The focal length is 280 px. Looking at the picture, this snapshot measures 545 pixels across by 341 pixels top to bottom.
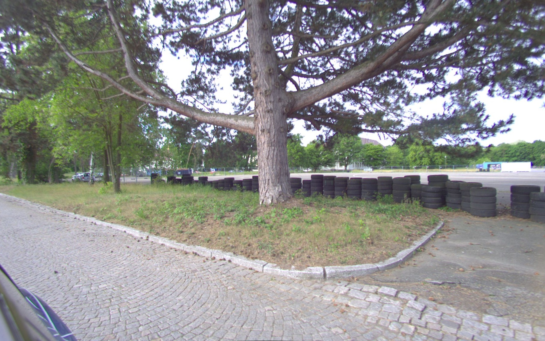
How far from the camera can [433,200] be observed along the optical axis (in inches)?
377

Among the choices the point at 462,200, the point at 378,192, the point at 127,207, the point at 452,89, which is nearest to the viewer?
the point at 452,89

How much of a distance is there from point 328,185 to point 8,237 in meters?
11.2

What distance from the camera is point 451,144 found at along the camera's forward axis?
10.1m

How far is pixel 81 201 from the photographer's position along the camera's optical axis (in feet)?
40.1

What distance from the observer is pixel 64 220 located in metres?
9.62

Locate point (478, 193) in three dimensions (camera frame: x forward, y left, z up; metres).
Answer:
(8.13, -6.04, -0.67)

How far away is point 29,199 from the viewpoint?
52.8 feet

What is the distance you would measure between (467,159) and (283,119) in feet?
25.5

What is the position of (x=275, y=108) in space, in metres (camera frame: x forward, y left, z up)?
(7.72, -0.19, 1.60)

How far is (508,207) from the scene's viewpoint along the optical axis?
9494 mm

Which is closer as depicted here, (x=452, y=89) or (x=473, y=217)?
(x=452, y=89)

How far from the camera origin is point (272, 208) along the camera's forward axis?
288 inches

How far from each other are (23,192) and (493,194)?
25.5m

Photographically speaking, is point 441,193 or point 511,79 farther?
point 441,193

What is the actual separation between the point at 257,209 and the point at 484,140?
342 inches

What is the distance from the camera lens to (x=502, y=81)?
5.03m

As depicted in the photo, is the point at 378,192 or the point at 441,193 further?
the point at 378,192

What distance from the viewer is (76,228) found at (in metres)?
7.97

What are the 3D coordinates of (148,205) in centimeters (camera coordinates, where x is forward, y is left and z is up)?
(1052, 445, -128)

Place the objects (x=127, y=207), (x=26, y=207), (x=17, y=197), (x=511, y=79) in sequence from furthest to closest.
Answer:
(x=17, y=197), (x=26, y=207), (x=127, y=207), (x=511, y=79)

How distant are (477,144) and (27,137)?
31.7m

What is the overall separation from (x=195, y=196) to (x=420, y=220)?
933cm
